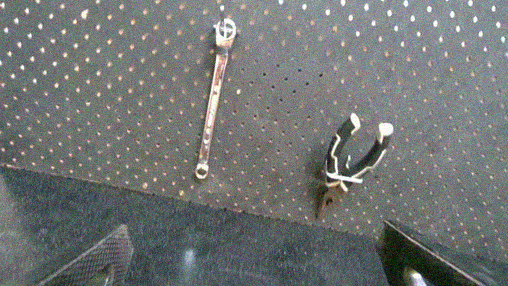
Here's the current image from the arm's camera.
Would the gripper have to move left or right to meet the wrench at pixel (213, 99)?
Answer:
left
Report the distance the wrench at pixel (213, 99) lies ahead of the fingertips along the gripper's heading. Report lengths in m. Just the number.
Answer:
0.229
